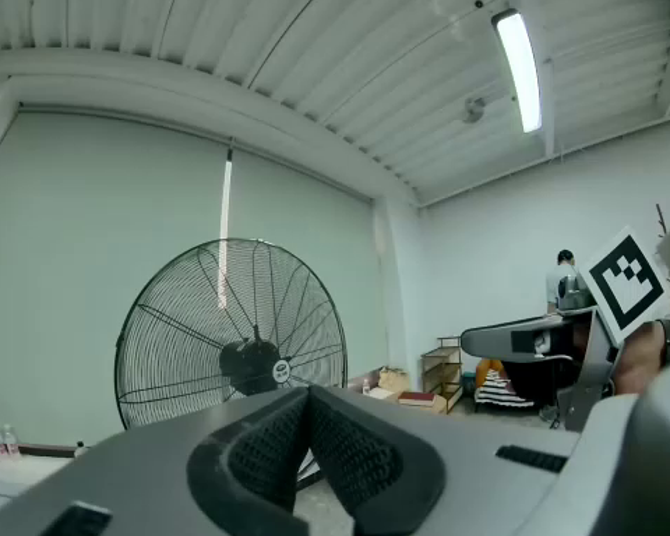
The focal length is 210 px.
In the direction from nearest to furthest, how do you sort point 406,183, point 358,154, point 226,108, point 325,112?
point 226,108
point 325,112
point 358,154
point 406,183

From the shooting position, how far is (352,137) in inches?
86.09

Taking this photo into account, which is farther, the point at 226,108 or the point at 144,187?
the point at 226,108

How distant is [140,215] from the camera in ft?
3.178

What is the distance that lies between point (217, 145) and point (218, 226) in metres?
0.721

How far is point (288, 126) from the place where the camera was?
1.656 metres

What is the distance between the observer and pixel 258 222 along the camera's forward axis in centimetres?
155.5

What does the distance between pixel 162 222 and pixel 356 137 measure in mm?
2094

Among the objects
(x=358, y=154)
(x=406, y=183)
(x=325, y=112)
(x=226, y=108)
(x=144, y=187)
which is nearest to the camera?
(x=144, y=187)

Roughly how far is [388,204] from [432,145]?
0.923 meters

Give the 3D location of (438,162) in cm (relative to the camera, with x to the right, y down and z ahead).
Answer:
(145.2, -145.6, 269.0)

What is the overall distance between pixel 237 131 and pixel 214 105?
0.302 m

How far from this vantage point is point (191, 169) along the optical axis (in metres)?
1.251

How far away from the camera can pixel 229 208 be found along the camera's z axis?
1.404 m

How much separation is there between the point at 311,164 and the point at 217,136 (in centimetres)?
95.3

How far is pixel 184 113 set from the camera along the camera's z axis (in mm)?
1173

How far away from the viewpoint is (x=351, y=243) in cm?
231.7

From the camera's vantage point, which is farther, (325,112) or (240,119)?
(325,112)

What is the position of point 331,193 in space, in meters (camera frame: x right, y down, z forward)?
(-0.029, -0.821, 2.277)

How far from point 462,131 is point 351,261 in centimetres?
204.2

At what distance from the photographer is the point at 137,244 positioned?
0.937 metres

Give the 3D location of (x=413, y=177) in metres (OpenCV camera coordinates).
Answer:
(1.198, -1.354, 3.040)

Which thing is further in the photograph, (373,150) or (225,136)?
(373,150)
